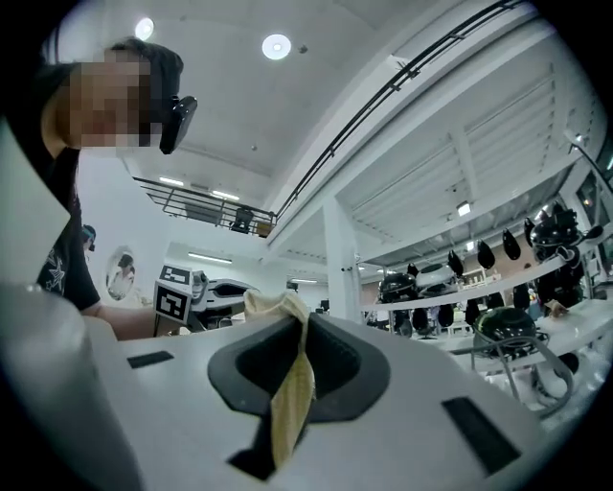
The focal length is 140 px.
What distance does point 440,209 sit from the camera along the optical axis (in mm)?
2086

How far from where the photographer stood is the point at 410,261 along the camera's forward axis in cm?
137.9

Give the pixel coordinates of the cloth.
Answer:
(292, 387)

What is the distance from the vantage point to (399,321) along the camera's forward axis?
1.302m

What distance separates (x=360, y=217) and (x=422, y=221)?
138.9cm

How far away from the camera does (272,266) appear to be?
4.927 m

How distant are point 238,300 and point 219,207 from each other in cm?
395.7

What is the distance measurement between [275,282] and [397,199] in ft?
13.819

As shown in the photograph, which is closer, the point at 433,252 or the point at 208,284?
the point at 208,284

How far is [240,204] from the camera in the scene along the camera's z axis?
3.862 metres

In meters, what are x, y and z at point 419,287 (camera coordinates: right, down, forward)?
(0.836, 0.337, 0.891)

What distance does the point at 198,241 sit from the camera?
3299 millimetres

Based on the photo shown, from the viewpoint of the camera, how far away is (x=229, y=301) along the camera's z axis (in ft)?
0.786

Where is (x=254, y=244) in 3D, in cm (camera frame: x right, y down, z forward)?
(-133.9, 6.2, 363.1)

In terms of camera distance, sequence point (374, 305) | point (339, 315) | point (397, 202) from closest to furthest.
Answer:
point (374, 305) → point (339, 315) → point (397, 202)

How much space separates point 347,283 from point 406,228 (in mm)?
2466

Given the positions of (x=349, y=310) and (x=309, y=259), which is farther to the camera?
(x=309, y=259)

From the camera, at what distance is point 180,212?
10.080ft
